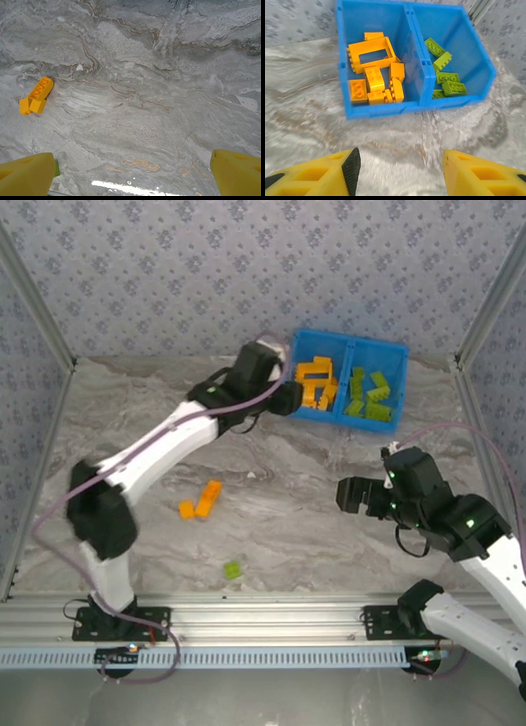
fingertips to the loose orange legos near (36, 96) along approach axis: 288 millimetres
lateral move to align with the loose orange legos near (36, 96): left: 234 millimetres
